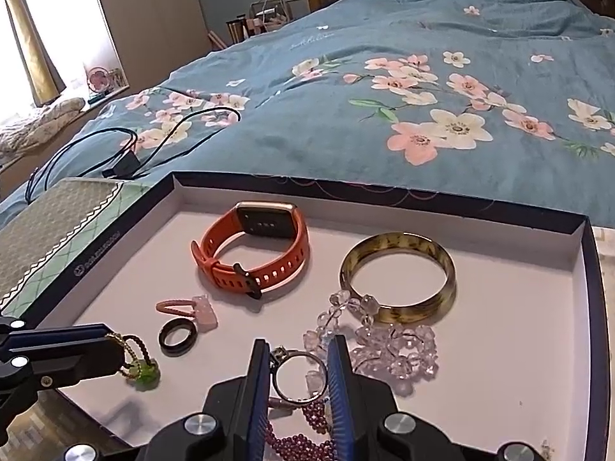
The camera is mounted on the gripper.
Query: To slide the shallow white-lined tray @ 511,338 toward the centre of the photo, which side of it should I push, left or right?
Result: right
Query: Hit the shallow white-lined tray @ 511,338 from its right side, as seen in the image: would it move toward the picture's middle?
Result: yes
